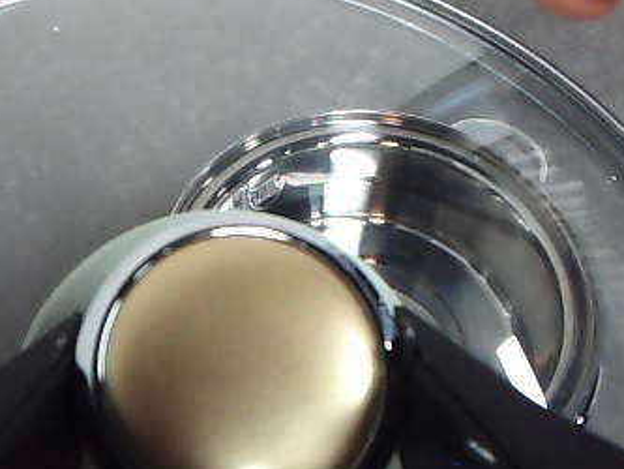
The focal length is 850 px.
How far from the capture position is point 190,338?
11.1cm

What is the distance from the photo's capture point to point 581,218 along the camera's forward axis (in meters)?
0.255

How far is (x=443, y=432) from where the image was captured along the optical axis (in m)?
0.111

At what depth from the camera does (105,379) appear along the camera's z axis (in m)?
0.109

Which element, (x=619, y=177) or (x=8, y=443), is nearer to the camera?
(x=8, y=443)

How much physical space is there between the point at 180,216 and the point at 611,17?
0.776m

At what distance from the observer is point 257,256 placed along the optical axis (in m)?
0.116

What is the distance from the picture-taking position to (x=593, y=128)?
0.849 feet

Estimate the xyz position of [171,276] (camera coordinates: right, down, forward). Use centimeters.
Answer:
(-1.9, 0.6, 11.3)

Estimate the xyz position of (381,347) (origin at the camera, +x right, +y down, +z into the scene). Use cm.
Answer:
(0.9, 1.5, 11.7)

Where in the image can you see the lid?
(0, 184)

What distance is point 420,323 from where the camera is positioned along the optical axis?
12.6cm

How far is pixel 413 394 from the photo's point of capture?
120 mm

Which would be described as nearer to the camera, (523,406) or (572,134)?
(523,406)

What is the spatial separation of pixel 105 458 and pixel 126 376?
10 millimetres

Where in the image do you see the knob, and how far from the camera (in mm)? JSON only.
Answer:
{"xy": [240, 370], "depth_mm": 110}

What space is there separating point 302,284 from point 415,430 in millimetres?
26
